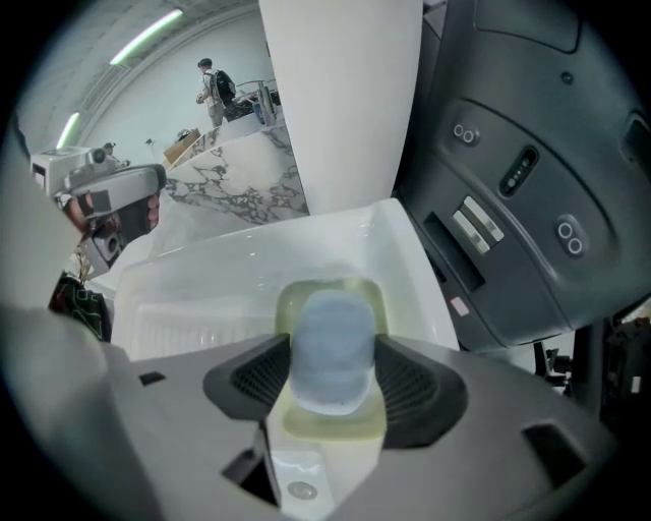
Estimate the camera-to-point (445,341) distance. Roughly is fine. About 84 mm.
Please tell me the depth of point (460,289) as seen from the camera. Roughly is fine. About 311 mm.
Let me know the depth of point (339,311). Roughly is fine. About 103 mm.
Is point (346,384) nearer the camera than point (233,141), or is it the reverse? Point (346,384).
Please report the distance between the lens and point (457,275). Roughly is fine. About 311 mm.
